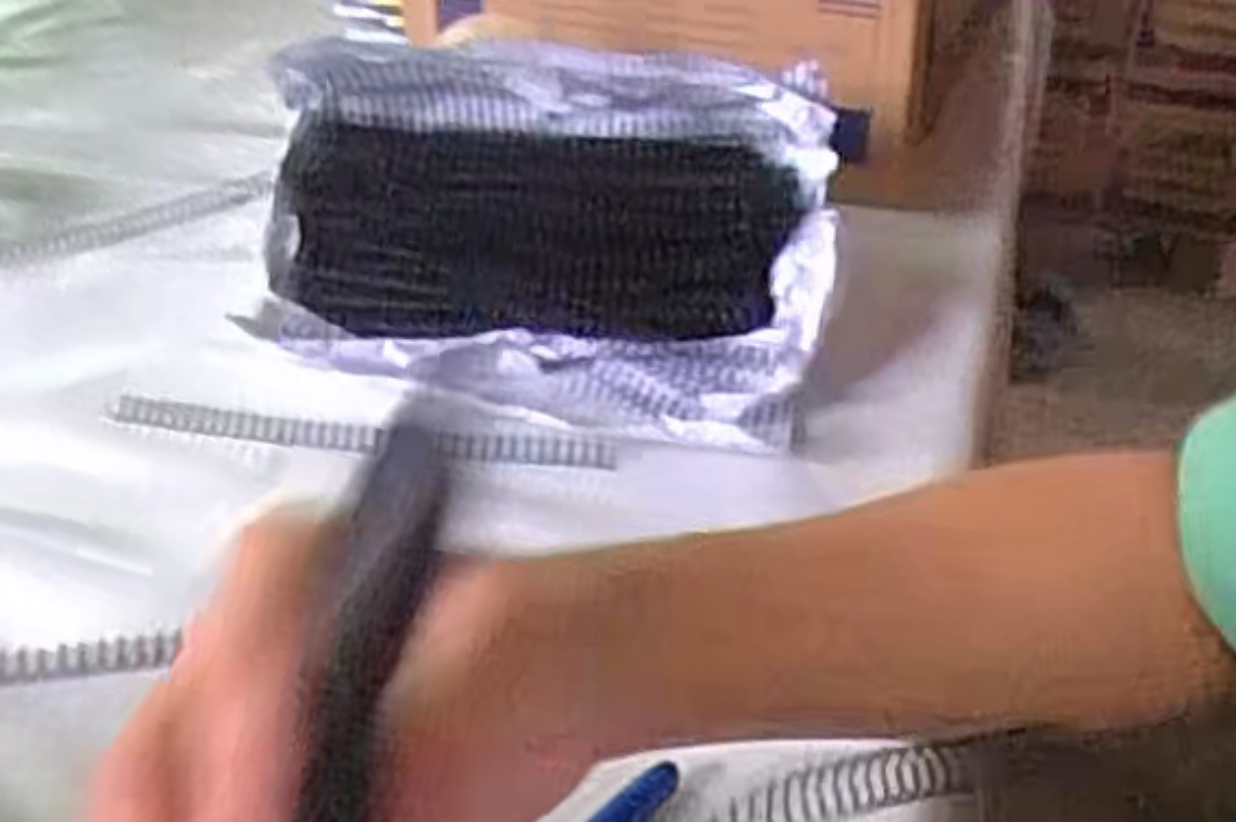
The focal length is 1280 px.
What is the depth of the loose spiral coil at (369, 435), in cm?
56.6
